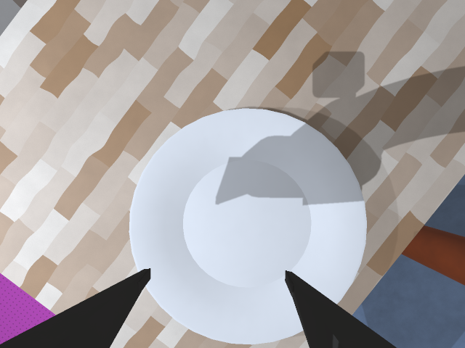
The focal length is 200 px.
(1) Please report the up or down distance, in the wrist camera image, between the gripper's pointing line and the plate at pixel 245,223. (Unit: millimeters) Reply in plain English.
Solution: In tool coordinates, the vertical delta from the gripper's pointing axis to the plate at pixel 245,223 is 5 millimetres up.
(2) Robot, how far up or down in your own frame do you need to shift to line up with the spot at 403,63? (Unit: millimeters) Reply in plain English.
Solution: The up/down move of the end effector in its own frame that lines it up with the spot at 403,63 is 191 millimetres up.
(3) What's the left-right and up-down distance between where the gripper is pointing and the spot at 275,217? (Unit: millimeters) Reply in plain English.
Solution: The lateral and vertical move bringing the gripper in line with the spot at 275,217 is 59 millimetres to the right and 12 millimetres up.
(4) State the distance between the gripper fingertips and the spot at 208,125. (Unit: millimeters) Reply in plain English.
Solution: Straight-line range from the fingertips to the spot at 208,125: 147 millimetres.
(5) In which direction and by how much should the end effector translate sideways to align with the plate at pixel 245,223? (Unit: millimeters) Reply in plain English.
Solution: The lateral offset of the plate at pixel 245,223 from the gripper fingertips is 25 millimetres to the right.
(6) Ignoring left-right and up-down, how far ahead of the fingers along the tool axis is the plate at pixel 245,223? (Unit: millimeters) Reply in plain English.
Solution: The approach-axis offset between the TCP and the plate at pixel 245,223 is 98 millimetres.
